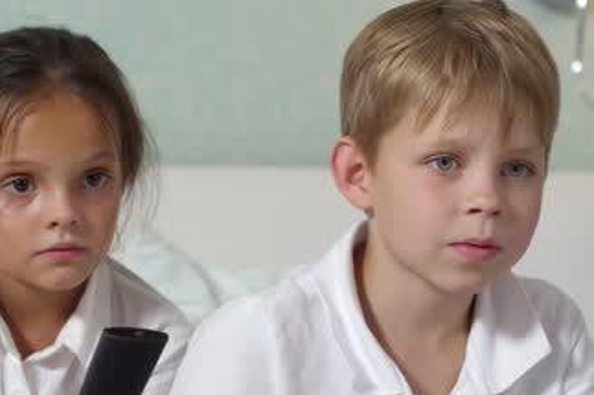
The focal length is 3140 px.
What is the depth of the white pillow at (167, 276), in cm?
261.7
